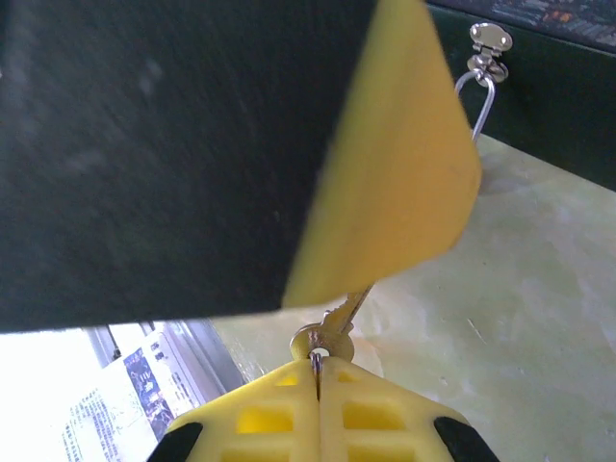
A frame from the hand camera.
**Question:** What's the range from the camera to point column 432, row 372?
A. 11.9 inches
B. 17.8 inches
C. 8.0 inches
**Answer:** C

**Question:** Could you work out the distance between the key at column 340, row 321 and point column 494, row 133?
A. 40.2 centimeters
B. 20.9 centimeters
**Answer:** B

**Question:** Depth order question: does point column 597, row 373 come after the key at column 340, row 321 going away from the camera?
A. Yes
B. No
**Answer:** A

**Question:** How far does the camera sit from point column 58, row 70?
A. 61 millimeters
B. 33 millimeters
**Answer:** B

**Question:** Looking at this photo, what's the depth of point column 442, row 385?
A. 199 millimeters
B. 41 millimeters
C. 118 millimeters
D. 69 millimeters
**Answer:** A

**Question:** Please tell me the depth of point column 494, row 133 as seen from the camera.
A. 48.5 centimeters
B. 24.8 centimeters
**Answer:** B

